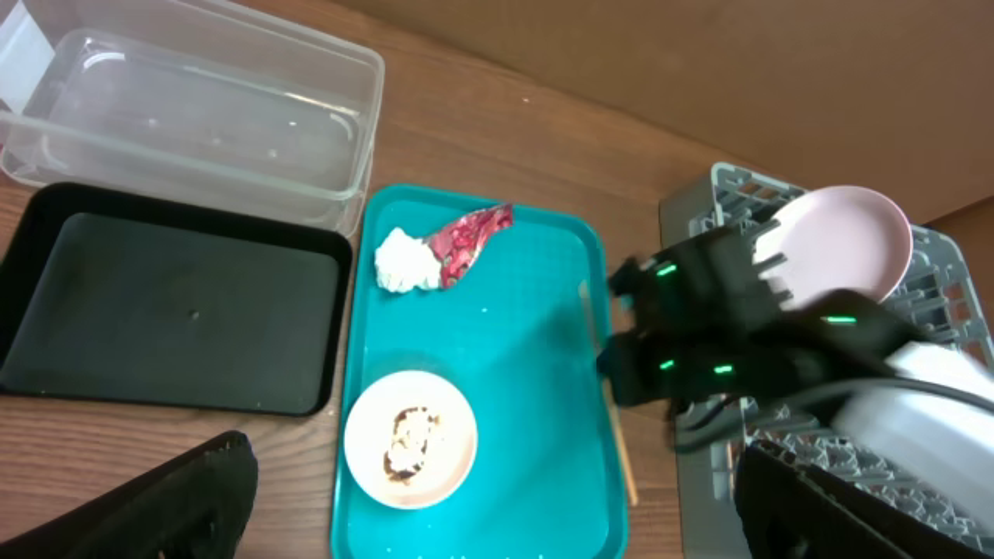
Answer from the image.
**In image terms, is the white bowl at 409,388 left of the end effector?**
yes

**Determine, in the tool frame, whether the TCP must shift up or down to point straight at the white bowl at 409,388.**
The gripper should go down.

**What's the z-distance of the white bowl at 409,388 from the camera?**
About 48.3 cm from the camera.

